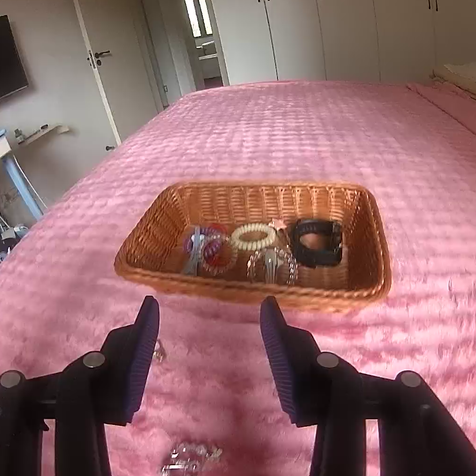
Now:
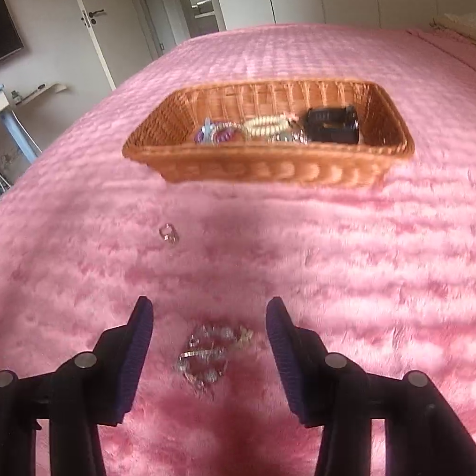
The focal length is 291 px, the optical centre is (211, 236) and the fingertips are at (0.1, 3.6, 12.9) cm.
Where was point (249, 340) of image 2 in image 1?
[218, 456]
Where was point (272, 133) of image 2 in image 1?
[258, 247]
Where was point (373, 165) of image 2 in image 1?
[349, 303]
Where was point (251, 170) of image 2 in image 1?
[236, 293]
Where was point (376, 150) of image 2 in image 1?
[351, 295]
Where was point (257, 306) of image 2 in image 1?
[229, 430]
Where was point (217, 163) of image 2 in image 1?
[204, 285]
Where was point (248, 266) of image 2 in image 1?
[223, 392]
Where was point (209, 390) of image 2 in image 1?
out of view
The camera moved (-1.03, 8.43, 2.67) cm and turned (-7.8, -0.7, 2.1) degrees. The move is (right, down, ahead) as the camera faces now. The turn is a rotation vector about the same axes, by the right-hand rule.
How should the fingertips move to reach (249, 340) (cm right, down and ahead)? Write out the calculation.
In image 1: (218, 456)
Lens distortion: too large to triangulate
Estimated depth ≈ 18.3 cm
Right of the camera ≈ 2.5 cm
Down from the camera ≈ 6.9 cm
Offset = (right, down, depth) - fingertips = (2.5, 6.9, 18.3) - (0.1, 3.6, 12.9) = (2.4, 3.3, 5.4) cm
If I closed now, would that point be between the fingertips? no
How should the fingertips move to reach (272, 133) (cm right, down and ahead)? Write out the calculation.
In image 1: (258, 247)
Lens distortion: too large to triangulate
Estimated depth ≈ 31.5 cm
Right of the camera ≈ 6.9 cm
Down from the camera ≈ -11.9 cm
Offset = (right, down, depth) - fingertips = (6.9, -11.9, 31.5) - (0.1, 3.6, 12.9) = (6.8, -15.5, 18.6) cm
If I closed now, would that point be between the fingertips? no
